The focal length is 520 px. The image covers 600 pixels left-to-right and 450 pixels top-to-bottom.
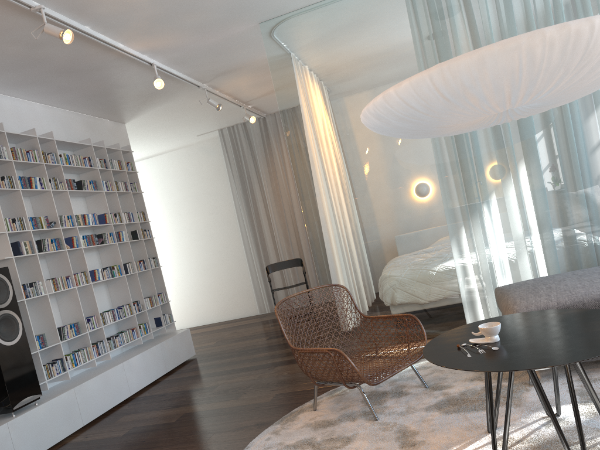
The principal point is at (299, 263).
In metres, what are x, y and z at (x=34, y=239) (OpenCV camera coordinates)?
(-2.24, -0.21, 4.37)

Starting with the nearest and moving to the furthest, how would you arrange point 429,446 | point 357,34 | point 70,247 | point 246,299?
point 429,446
point 357,34
point 70,247
point 246,299

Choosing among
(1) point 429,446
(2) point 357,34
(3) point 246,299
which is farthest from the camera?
(3) point 246,299

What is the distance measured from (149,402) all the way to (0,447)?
122cm

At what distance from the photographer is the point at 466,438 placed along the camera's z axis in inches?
93.3

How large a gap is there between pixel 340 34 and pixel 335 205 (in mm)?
1307

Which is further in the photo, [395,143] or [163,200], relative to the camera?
[163,200]

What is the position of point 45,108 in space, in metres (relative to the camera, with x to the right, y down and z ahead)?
(-2.37, -1.45, 4.84)

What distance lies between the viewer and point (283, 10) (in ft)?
13.1

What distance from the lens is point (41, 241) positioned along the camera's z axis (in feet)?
13.7

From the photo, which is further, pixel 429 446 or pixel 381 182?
pixel 381 182

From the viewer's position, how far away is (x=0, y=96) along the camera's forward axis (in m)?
4.34

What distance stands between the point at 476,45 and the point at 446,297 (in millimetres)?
1858

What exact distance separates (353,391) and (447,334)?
1.11 meters

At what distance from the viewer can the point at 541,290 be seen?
123 inches

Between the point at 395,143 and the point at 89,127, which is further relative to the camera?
the point at 89,127

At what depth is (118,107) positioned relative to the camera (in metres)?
5.40

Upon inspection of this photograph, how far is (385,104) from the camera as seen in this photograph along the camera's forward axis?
2.39 metres

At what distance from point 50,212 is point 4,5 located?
1.77m

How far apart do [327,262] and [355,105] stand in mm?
1251

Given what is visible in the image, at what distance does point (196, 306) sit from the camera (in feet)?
27.0

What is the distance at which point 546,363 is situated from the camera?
1.79 metres

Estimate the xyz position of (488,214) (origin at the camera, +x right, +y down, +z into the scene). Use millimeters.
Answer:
(1403, -370, 3848)
